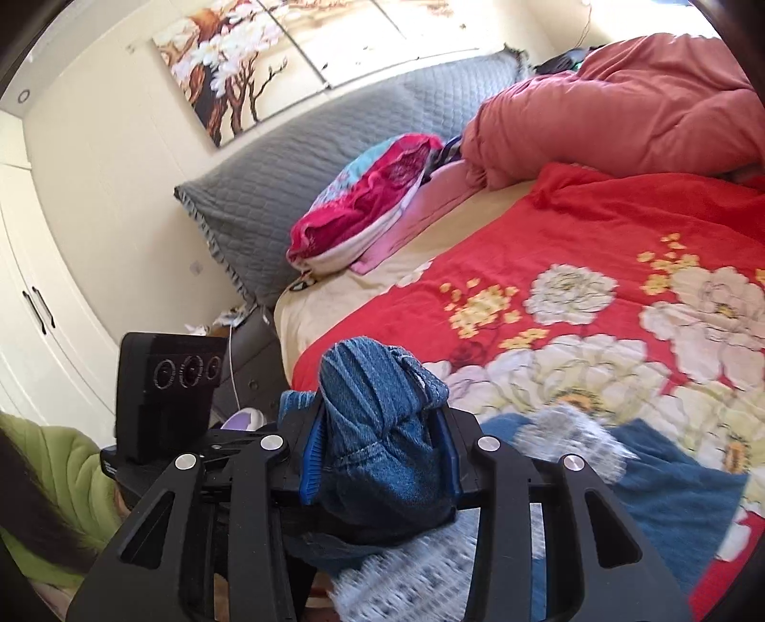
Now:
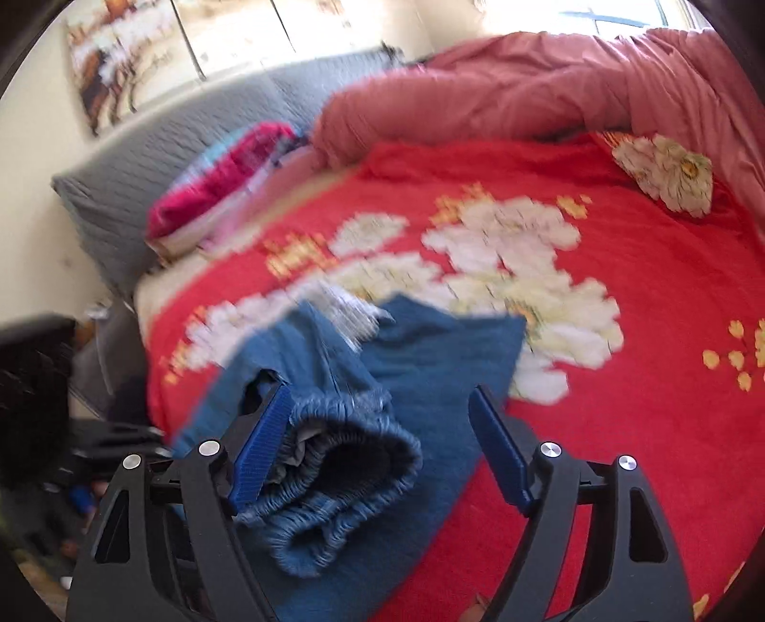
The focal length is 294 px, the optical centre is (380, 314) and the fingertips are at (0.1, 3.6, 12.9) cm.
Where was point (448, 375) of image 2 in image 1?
[678, 541]
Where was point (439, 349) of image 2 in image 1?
[675, 508]
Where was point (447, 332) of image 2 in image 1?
[687, 488]
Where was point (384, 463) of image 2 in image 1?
out of view
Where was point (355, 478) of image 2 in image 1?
out of view
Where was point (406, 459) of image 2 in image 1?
out of view
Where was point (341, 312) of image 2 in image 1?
[585, 447]
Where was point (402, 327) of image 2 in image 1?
[647, 474]
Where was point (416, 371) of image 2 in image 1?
[651, 531]
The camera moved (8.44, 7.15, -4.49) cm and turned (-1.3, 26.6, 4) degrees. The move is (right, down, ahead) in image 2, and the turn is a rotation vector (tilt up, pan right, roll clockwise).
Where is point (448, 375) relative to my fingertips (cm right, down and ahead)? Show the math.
Same point in image 1: (678, 541)
Lens distortion: too large to triangulate
Depth by eye ≈ 15.8 cm
Right of the camera ≈ 3.8 cm
Down from the camera ≈ 3.4 cm
Offset = (right, down, depth) − fingertips = (3.8, 3.4, 15.8) − (0.1, 3.6, 12.9) = (3.7, -0.2, 2.9) cm
Would closing now pinch that exact spot? no
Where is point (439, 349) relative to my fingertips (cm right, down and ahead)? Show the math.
Same point in image 1: (675, 508)
Lens distortion: too large to triangulate
Depth by eye ≈ 17.4 cm
Right of the camera = (x − centre x) × depth / focal length = (439 − 380) × 17.4 / 294 = 3.5 cm
Down from the camera = (y − centre y) × depth / focal length = (349 − 314) × 17.4 / 294 = 2.1 cm
Offset = (right, down, depth) − fingertips = (3.5, 2.1, 17.4) − (0.1, 3.6, 12.9) = (3.4, -1.5, 4.5) cm
Would closing now pinch that exact spot? no
